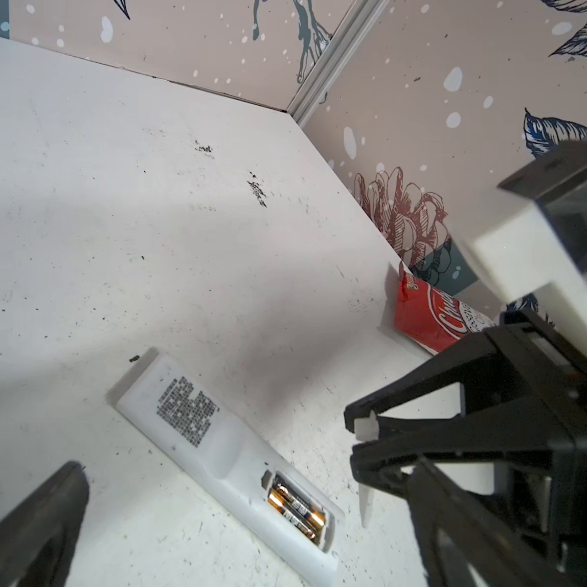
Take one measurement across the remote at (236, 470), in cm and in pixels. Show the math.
Actual size ~ 5.1 cm
Edge pixels: (212, 497), (264, 440)
Size in pixels = sqrt((264 - 212)**2 + (497 - 440)**2) = 77 px
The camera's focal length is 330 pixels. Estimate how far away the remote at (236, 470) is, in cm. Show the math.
Depth = focal length * actual size / size in pixels = 330 * 5.1 / 77 = 21.9 cm
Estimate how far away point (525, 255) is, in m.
0.106
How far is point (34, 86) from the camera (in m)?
0.346
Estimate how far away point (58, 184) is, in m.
0.293
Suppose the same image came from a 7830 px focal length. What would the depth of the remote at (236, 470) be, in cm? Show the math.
Depth = focal length * actual size / size in pixels = 7830 * 5.1 / 77 = 518.6 cm
